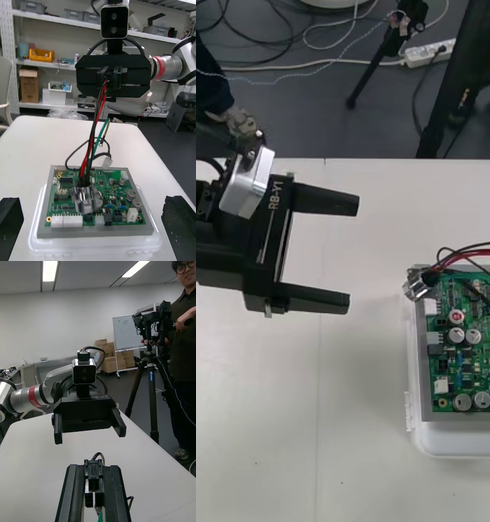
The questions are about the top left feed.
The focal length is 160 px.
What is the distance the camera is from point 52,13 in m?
2.37

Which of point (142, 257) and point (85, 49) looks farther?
point (85, 49)

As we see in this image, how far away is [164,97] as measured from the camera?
3232 millimetres

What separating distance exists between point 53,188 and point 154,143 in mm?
2146

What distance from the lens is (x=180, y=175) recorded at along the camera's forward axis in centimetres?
171.5

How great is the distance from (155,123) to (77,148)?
256.2cm

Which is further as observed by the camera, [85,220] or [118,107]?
[118,107]

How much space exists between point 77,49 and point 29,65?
0.83 m

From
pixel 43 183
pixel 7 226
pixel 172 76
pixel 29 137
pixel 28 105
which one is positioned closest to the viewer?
pixel 7 226

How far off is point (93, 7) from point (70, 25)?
1.423 ft

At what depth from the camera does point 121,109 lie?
205.2cm

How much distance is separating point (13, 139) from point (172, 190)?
668 millimetres

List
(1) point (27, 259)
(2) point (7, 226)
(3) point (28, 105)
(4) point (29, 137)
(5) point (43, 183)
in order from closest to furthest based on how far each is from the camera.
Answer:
(2) point (7, 226)
(1) point (27, 259)
(5) point (43, 183)
(4) point (29, 137)
(3) point (28, 105)

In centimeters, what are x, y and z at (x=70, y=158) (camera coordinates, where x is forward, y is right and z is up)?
(64.1, -10.5, -11.6)

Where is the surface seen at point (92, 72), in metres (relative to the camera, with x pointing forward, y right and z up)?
(0.258, -0.007, 0.092)

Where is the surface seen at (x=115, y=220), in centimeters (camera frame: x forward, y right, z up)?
(26.8, 3.1, -15.3)

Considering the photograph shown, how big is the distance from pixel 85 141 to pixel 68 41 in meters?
2.37

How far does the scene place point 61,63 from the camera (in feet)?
7.85

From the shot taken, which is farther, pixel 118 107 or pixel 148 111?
pixel 148 111

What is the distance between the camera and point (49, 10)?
2.35 metres

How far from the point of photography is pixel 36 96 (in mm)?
2578

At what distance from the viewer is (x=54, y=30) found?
248.2cm

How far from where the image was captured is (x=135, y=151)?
755 mm
